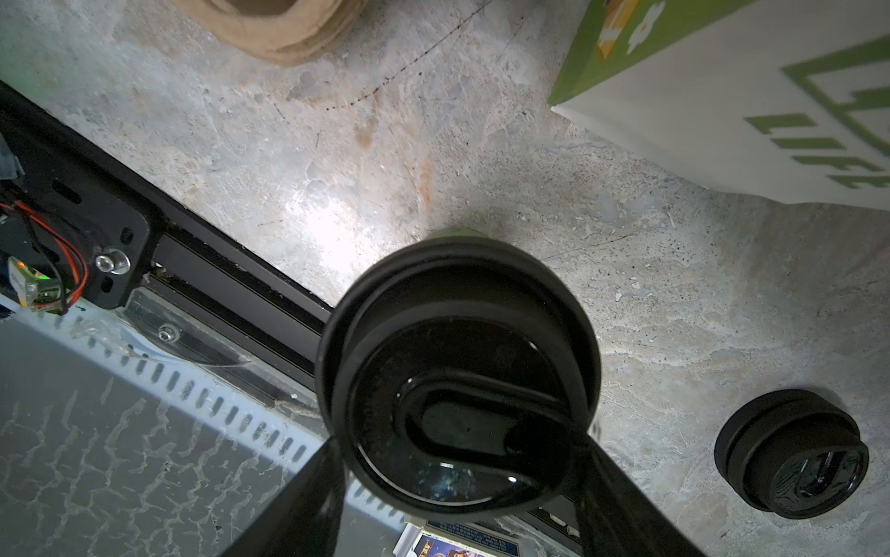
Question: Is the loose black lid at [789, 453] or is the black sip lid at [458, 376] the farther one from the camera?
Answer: loose black lid

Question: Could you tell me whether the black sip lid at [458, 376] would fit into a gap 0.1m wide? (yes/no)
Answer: yes

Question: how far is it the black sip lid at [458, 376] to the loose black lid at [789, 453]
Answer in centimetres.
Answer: 26.8

